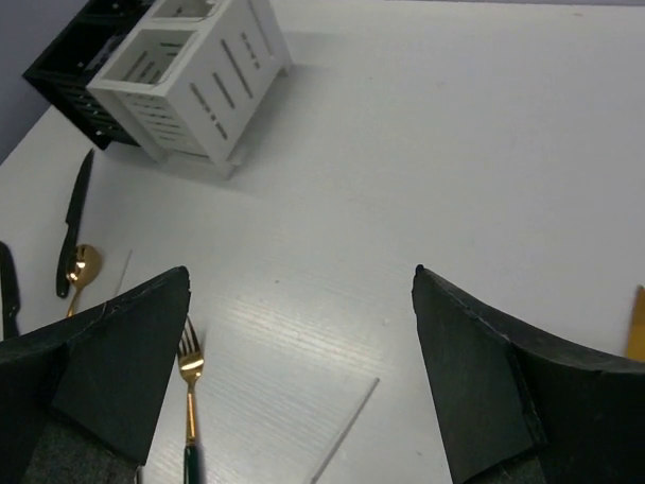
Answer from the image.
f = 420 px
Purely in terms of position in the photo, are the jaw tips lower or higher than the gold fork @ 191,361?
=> In the photo, the jaw tips appear higher than the gold fork @ 191,361.
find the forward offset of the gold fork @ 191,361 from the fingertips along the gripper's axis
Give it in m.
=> 0.06 m or so.
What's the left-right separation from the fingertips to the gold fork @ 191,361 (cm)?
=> About 11 cm to the left.
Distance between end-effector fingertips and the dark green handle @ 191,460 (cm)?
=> It measures 26 cm.
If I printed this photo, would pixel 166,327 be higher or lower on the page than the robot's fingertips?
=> In the photo, pixel 166,327 appears lower than the robot's fingertips.
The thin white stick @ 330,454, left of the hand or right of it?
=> That's right.
